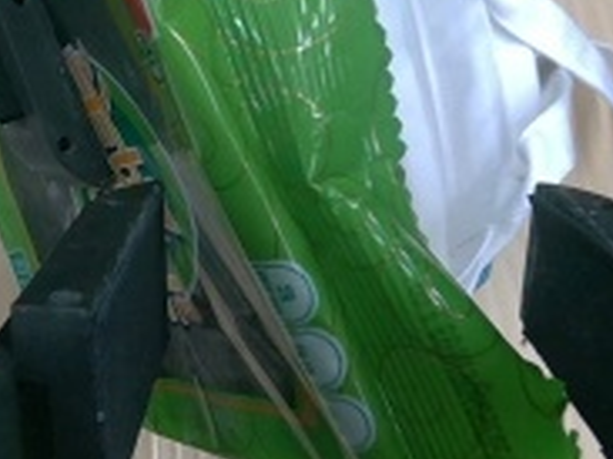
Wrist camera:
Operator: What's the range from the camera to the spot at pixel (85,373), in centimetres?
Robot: approx. 6.9 cm
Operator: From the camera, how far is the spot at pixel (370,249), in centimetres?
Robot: approx. 8.5 cm
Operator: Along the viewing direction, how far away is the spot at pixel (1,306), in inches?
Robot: approx. 12.1 in
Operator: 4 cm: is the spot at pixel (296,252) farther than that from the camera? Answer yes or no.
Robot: yes
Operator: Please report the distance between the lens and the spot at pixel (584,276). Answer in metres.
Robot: approx. 0.087 m
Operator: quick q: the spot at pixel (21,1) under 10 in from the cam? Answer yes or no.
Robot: yes
